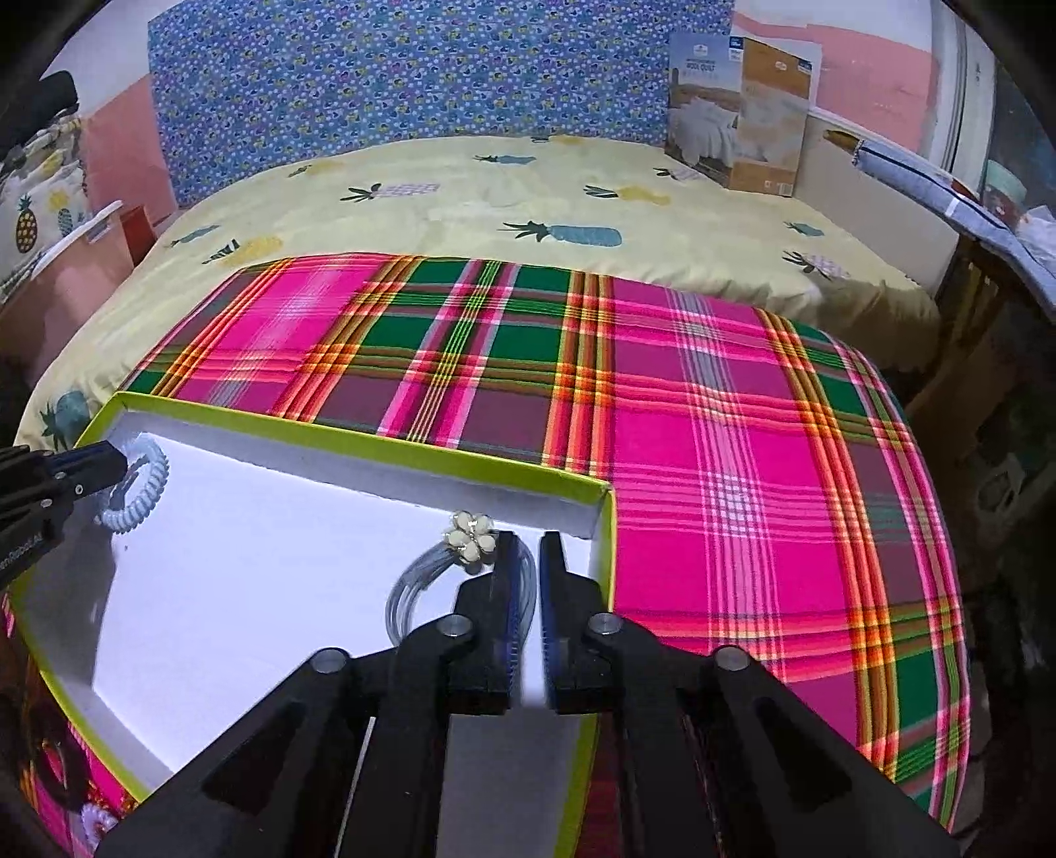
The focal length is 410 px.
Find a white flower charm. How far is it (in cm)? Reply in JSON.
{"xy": [470, 537], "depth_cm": 13.0}
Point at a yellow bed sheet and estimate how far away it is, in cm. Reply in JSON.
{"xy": [606, 206], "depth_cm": 61.8}
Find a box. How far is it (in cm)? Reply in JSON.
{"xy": [276, 540], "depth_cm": 13.5}
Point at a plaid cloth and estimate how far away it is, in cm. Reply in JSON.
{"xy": [779, 519], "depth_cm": 15.2}
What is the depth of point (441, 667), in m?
0.067
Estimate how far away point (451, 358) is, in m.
0.211
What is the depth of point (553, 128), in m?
1.030
